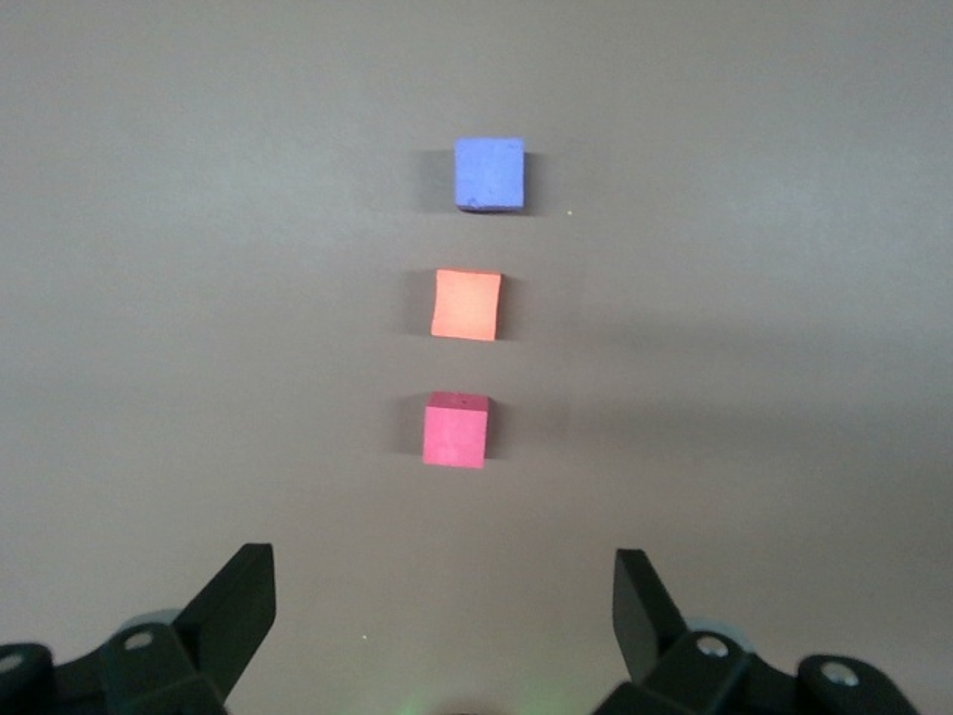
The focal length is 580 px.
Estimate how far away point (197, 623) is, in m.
0.114
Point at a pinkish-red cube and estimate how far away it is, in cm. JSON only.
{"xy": [454, 432], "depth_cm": 56.4}
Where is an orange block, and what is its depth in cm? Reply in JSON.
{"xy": [465, 304], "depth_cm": 54.1}
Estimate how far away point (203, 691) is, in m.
0.084
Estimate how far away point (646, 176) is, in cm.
56.8
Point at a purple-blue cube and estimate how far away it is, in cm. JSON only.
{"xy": [489, 173], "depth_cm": 51.6}
